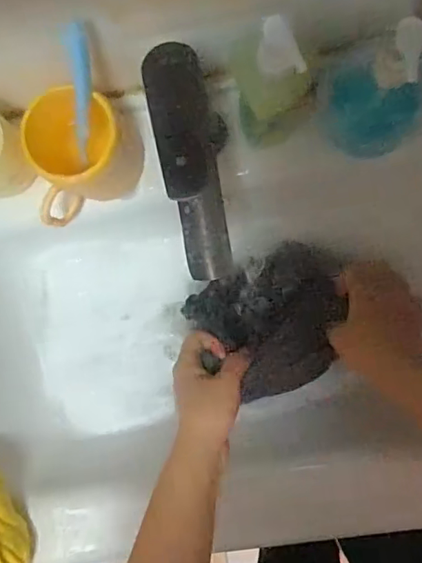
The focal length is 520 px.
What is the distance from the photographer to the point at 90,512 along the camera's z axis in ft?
1.941

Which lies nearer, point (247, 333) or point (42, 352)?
point (247, 333)

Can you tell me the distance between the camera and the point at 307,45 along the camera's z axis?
1.562 ft

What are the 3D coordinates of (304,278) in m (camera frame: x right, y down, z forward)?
(0.106, -0.003, 0.588)

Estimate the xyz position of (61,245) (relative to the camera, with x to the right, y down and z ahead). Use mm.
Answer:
(-186, -43, 653)

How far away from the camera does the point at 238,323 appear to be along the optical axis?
532 mm

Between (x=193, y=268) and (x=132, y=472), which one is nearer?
(x=193, y=268)

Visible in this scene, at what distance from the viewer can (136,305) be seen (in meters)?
0.659

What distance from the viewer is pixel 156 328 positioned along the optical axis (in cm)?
65.4

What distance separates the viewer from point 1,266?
2.001 ft

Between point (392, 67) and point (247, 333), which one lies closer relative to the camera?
point (392, 67)

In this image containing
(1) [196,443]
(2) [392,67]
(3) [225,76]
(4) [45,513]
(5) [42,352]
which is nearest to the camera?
(2) [392,67]

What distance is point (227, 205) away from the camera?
0.577 metres

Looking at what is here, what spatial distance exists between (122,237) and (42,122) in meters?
0.204

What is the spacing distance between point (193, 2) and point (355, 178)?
254 millimetres

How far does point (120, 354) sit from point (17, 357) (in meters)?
0.118

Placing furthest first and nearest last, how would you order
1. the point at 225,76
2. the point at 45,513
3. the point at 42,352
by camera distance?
the point at 42,352 > the point at 45,513 > the point at 225,76

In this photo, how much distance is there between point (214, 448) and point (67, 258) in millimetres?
330

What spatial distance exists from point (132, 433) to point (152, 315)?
0.145 meters

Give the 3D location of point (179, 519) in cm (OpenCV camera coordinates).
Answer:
(-2.4, 18.2, 39.6)

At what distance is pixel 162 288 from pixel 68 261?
120 millimetres

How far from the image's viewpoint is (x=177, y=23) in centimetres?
47.1

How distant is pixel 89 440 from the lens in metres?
0.619
